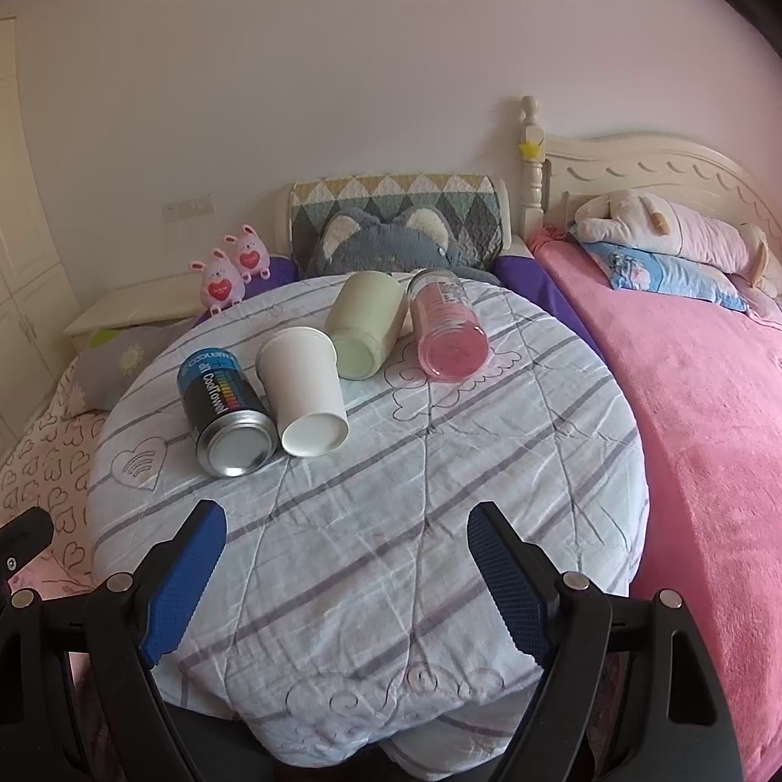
Prompt: Suppose the picture is shown in a mirror. Does the grey plush pillow at (x=111, y=362) then appear on the right?
Response: yes

Prompt: Suppose the grey plush pillow at (x=111, y=362) gets flicked horizontally so it crosses the whole picture before leaving. Does it go left or right?
Response: right

